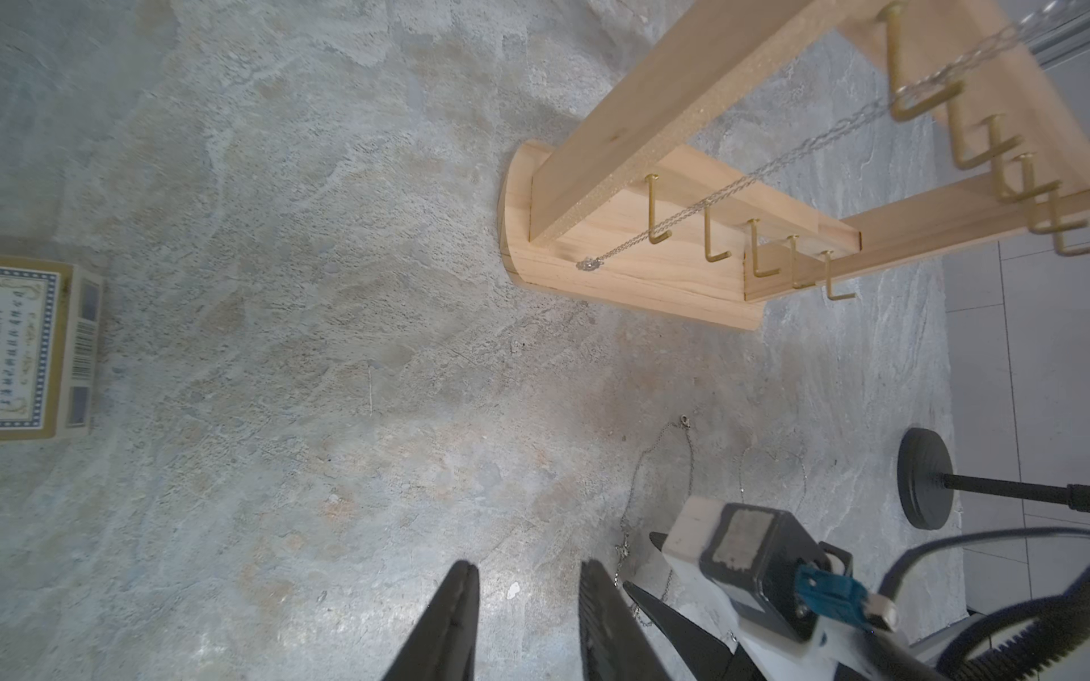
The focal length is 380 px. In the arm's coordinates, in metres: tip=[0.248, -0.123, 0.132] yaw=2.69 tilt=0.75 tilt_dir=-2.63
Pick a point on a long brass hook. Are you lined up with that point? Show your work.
Long brass hook: at (826, 253)
Going straight down, the gripper lands at: (422, 487)
Gap right in the image ≈ 0.242 m
Gap up in the image ≈ 0.132 m
Image right, in the arm's axes = (cos(yaw), sin(yaw)) = (cos(2.69), sin(2.69)) = (-0.900, 0.436)
Image up, in the arm's axes = (-sin(yaw), cos(yaw)) = (-0.436, -0.900)
Move = gap right × image right + gap up × image up = 0.242 × (-0.900, 0.436) + 0.132 × (-0.436, -0.900) = (-0.275, -0.013) m
New position = tip + move = (0.248, -0.123) + (-0.275, -0.013) = (-0.027, -0.136) m
Length of the move = √((-0.275)² + (-0.013)²) = 0.275 m
Lined up (within 0.02 m)? 0.275 ≥ 0.02, so no
